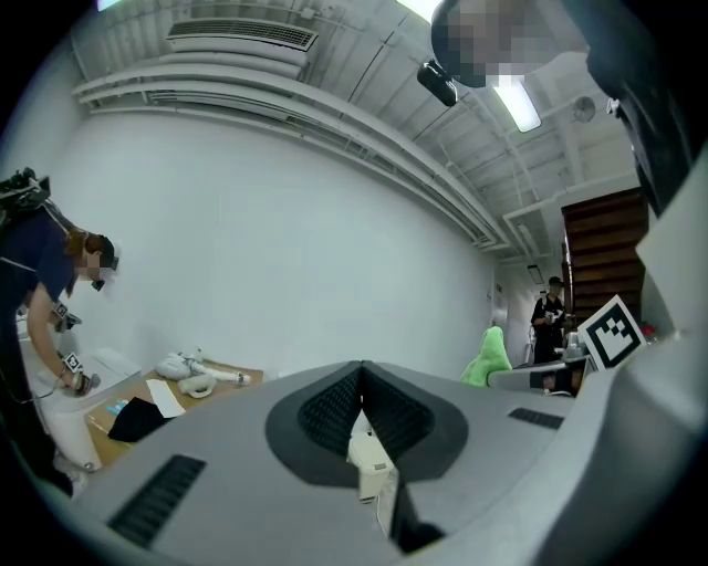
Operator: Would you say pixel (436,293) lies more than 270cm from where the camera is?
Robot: No
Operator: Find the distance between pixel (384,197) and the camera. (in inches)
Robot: 64.2in
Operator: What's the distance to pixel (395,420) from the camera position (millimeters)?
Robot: 71mm
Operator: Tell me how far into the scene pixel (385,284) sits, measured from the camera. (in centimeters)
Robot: 148.8cm
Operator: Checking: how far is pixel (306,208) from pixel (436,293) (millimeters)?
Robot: 1595mm
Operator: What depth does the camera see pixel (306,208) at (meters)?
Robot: 1.253m
